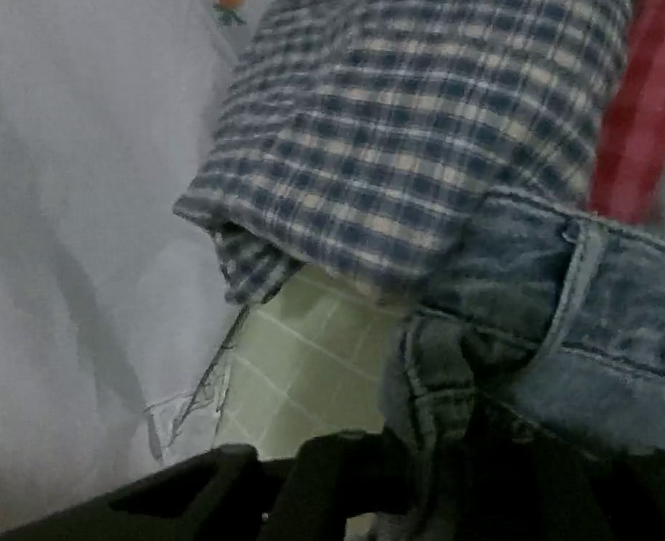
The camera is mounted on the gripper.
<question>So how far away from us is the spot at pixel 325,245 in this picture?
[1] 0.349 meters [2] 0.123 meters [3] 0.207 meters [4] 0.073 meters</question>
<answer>[2] 0.123 meters</answer>
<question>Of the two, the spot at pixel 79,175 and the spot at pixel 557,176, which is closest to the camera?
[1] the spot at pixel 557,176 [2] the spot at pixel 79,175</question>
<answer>[1] the spot at pixel 557,176</answer>
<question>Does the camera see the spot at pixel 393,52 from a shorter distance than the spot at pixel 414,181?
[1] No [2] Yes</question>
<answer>[1] No</answer>
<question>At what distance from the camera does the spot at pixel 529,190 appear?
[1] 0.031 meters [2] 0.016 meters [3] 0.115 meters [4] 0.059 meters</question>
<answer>[3] 0.115 meters</answer>
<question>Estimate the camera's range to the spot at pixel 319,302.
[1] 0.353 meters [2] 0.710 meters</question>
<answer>[1] 0.353 meters</answer>
